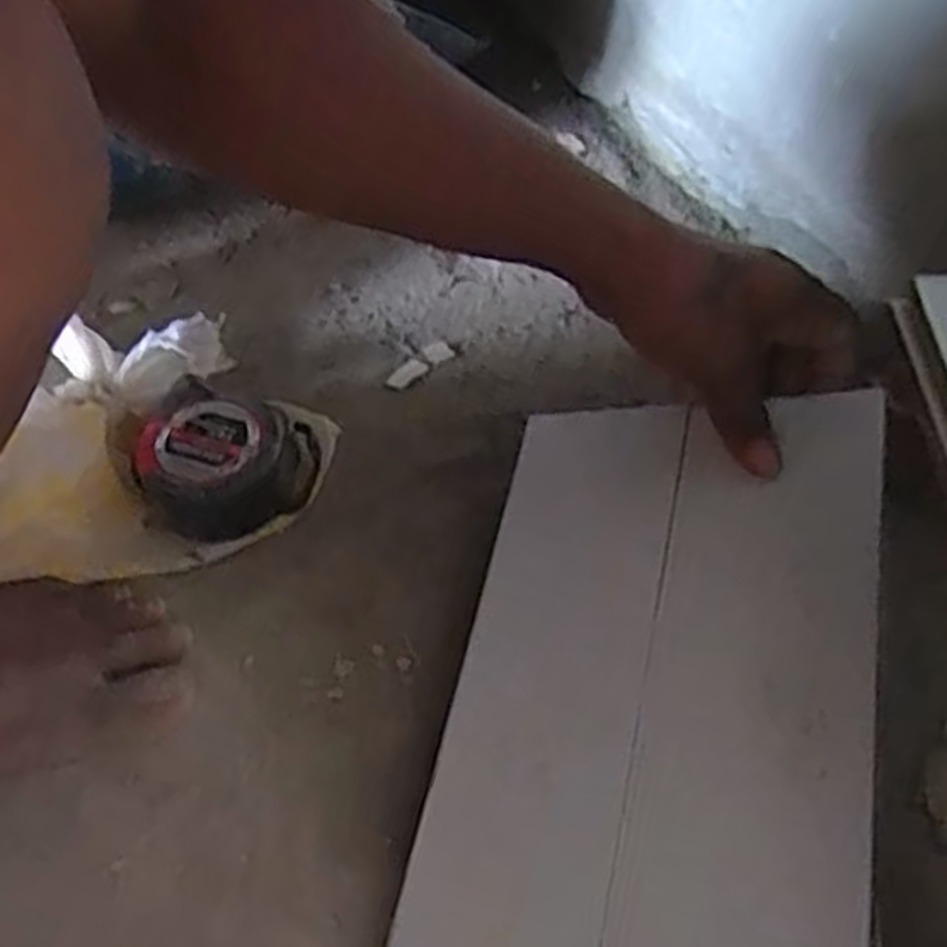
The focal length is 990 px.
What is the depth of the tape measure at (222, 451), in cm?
50.7
